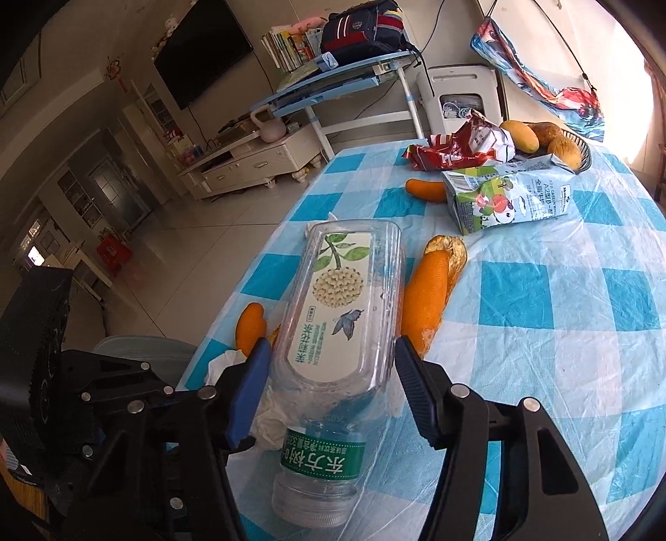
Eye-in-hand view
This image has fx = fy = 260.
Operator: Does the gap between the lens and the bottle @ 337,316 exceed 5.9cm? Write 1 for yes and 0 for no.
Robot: 1
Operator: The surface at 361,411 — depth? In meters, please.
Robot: The surface at 361,411 sits about 0.097m away.
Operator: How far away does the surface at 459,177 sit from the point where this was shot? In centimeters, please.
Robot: Around 18.2cm.
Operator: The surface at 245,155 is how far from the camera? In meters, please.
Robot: About 1.519m.
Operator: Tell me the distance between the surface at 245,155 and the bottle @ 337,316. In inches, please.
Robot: The distance is about 69.0in.
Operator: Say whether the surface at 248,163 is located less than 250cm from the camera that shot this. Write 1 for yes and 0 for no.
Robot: 1
